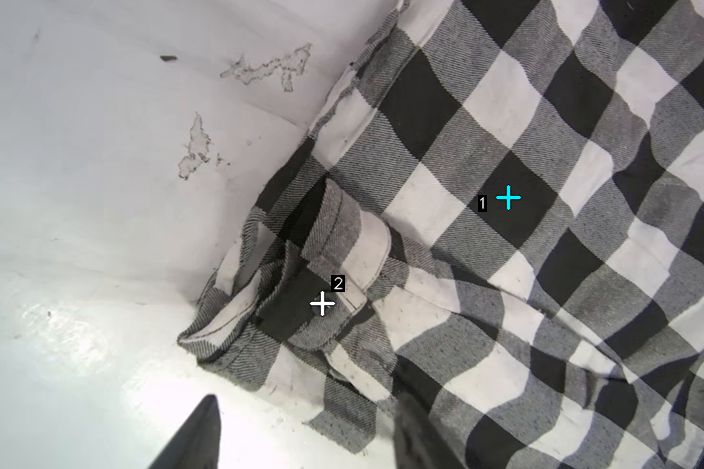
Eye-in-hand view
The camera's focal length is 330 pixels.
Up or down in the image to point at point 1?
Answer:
up
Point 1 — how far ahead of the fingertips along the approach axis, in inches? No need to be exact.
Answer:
5
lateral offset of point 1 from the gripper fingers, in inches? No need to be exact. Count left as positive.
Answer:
-5
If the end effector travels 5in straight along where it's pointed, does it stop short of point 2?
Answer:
No
